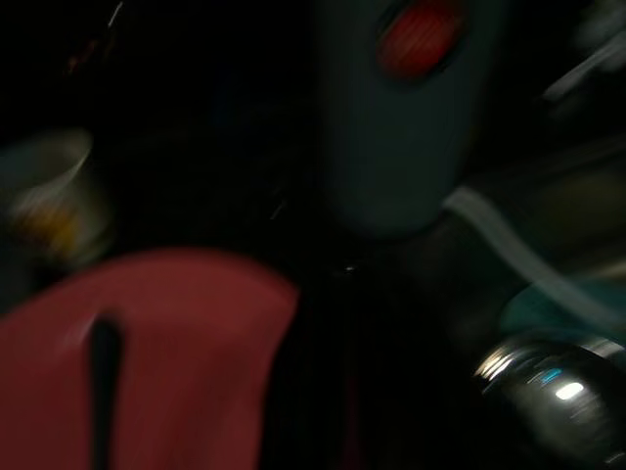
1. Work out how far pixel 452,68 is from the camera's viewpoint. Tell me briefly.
From the viewpoint of this photo, pixel 452,68 is 231mm away.
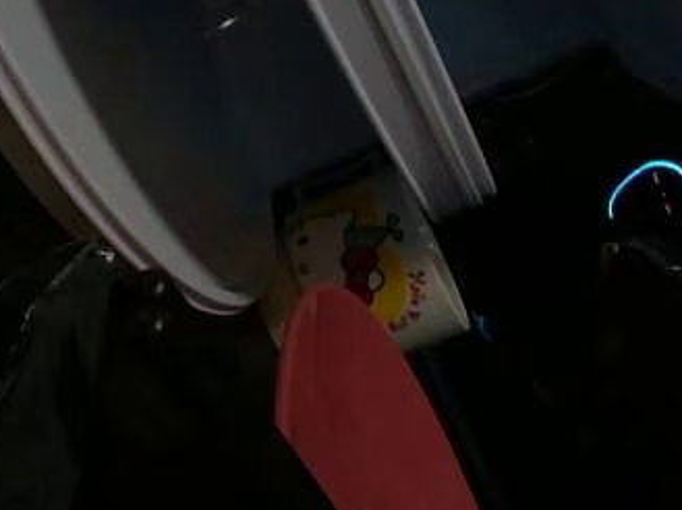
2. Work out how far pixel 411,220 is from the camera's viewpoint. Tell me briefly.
From the viewpoint of this photo, pixel 411,220 is 408mm away.
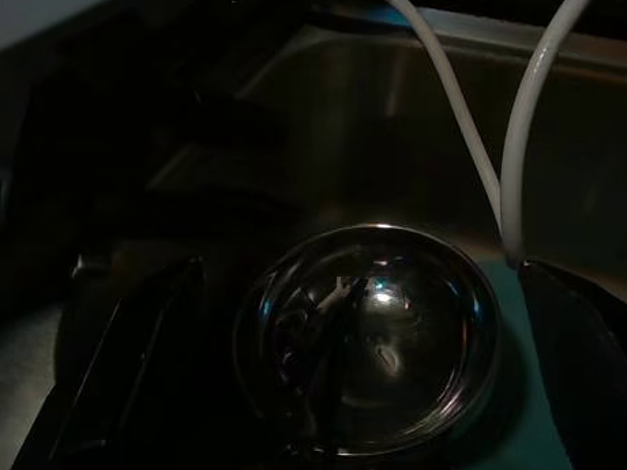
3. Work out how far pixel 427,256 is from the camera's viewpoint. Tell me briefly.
From the viewpoint of this photo, pixel 427,256 is 410mm away.
